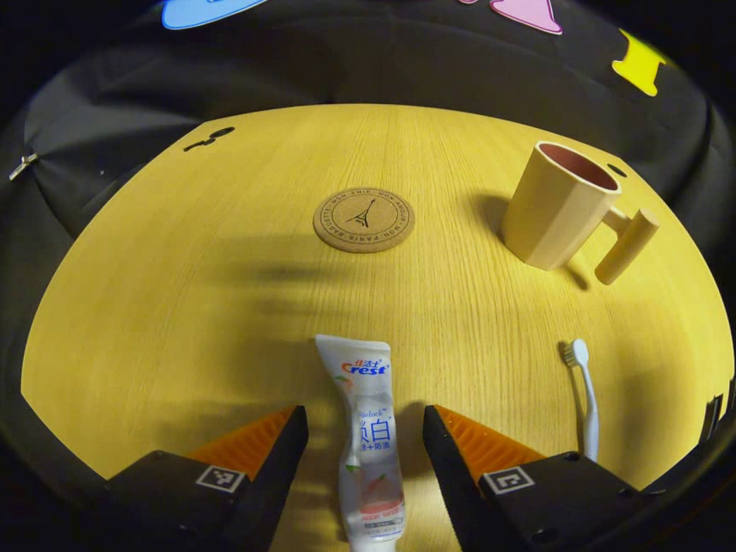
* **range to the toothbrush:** 15.1 cm
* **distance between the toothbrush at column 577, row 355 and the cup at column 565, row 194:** 12.7 cm
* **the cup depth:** 13.6 cm
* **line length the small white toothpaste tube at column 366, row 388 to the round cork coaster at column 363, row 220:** 16.2 cm
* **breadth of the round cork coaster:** 9.0 cm
